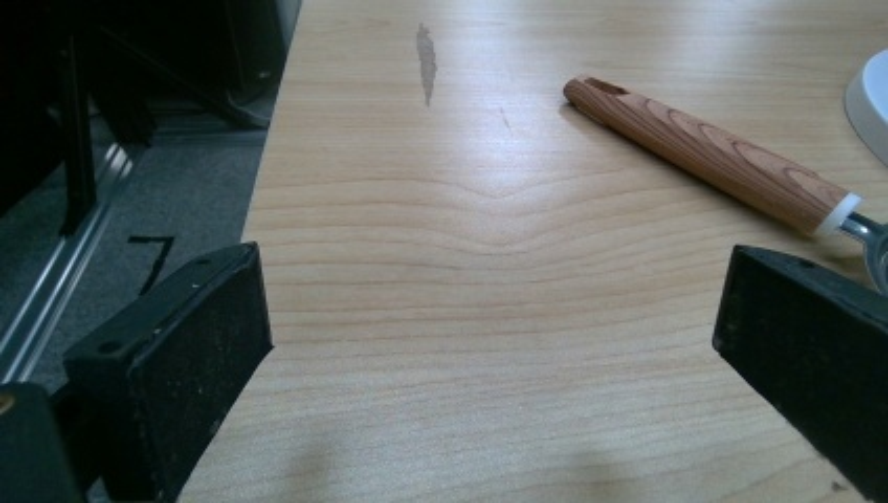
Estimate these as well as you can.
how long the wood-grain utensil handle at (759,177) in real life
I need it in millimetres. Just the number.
120
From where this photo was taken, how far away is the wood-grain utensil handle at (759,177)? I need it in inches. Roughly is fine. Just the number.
6
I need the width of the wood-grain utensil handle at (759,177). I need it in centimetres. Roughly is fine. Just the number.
2
